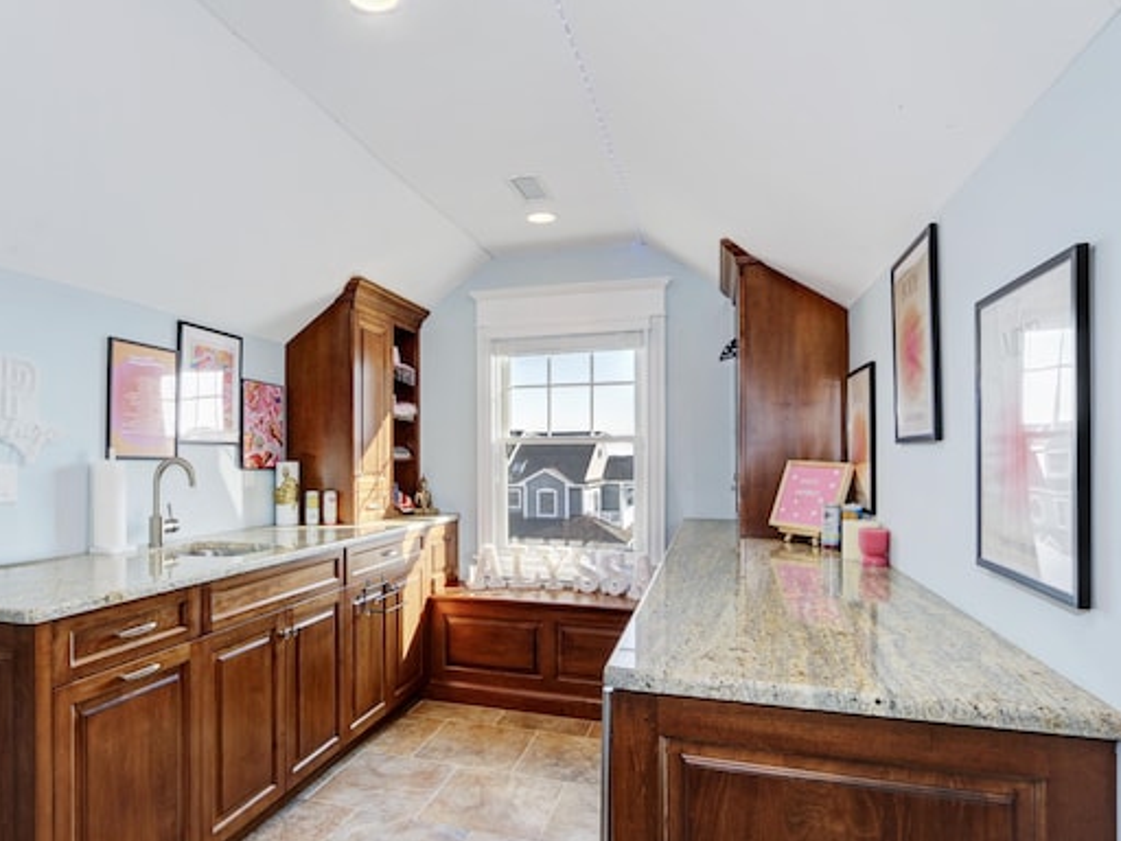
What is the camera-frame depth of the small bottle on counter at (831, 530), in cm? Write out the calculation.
Edges: (831, 505), (830, 548)
Real size across the line of sight ≈ 15.9 cm
Apparent size = √((831 − 830)² + (548 − 505)²) = 43 px
Focal length ≈ 720 px
Distance = focal length × real size / apparent size = 720 × 15.9 / 43 = 266.2 cm
